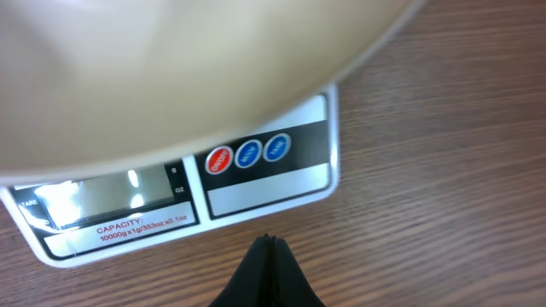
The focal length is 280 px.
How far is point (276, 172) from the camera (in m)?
0.14
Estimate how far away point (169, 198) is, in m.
0.13
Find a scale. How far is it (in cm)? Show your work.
Location: (88, 220)
Opposite edges: (23, 235), (337, 138)
Size in the image = sqrt((337 - 23)^2 + (235 - 138)^2) = 329 px
True size: about 15.1 cm
Depth = focal length * true size / size in the image = 280 * 15.1 / 329 = 12.9 cm
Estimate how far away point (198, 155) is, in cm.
12.8
